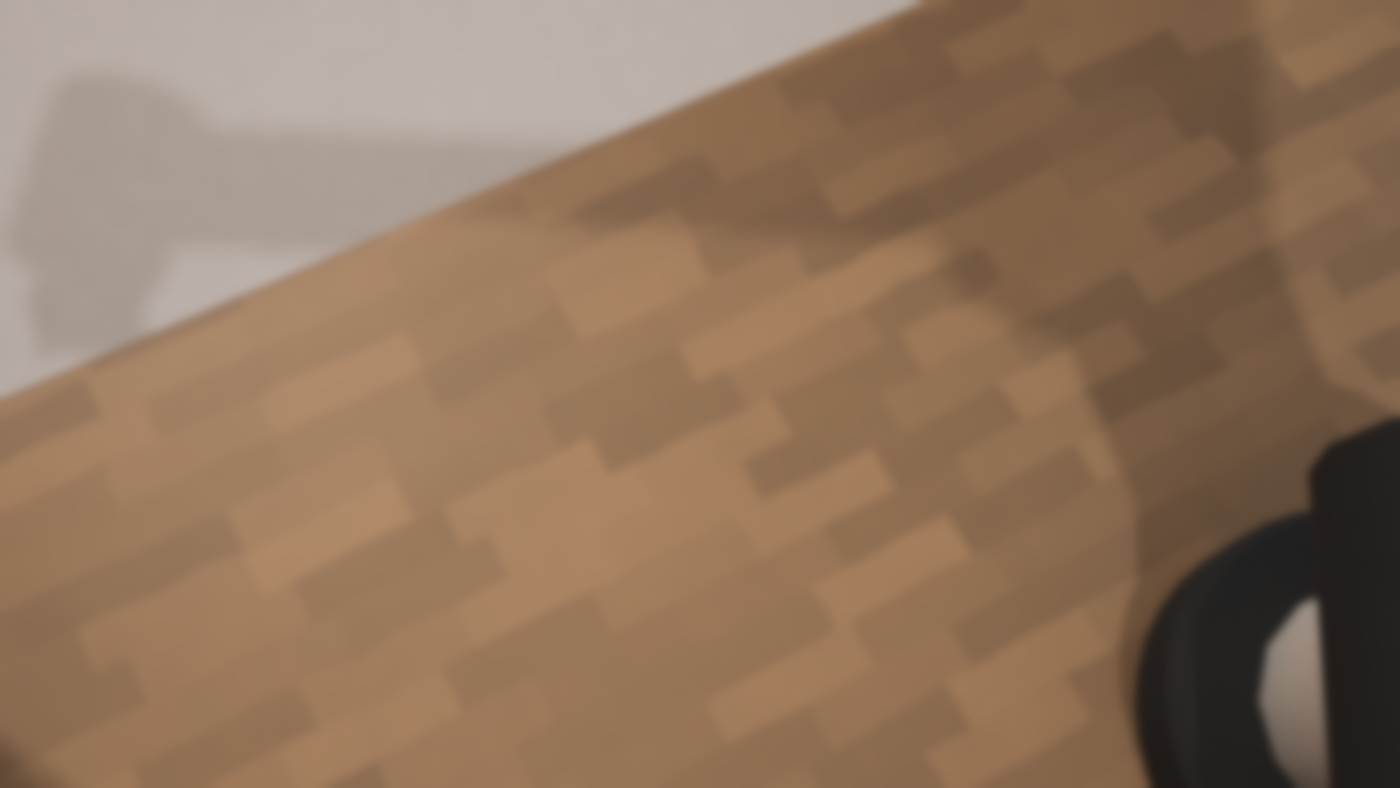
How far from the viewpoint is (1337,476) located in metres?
0.35

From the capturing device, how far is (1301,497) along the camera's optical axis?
46.9cm

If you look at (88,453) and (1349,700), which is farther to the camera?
(88,453)

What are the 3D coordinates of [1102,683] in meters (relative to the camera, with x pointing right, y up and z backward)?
(0.129, -0.093, -0.442)

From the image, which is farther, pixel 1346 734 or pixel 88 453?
pixel 88 453

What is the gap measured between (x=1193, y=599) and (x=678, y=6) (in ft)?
3.71

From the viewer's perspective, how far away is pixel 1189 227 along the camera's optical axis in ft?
1.66

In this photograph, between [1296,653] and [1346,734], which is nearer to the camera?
[1346,734]

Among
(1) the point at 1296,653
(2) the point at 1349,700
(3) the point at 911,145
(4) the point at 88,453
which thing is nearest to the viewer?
(2) the point at 1349,700

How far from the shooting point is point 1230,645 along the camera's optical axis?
0.41m

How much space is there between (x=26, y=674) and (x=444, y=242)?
192 mm

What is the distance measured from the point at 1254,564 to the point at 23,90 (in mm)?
1298

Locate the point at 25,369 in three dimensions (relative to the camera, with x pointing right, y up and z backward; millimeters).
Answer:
(-611, 22, -1247)

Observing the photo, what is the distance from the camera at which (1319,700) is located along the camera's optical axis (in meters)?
0.37

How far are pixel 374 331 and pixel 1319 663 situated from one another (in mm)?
311

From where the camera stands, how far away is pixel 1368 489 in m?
0.34

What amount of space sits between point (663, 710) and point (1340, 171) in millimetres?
324

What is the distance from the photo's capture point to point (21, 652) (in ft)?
1.40

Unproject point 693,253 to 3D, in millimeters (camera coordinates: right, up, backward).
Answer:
(-2, 50, -489)

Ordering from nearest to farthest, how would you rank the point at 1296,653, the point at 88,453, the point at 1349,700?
the point at 1349,700
the point at 1296,653
the point at 88,453

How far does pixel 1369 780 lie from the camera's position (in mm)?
323

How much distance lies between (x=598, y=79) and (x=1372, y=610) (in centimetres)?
115.8

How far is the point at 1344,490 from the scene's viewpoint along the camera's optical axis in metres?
0.35
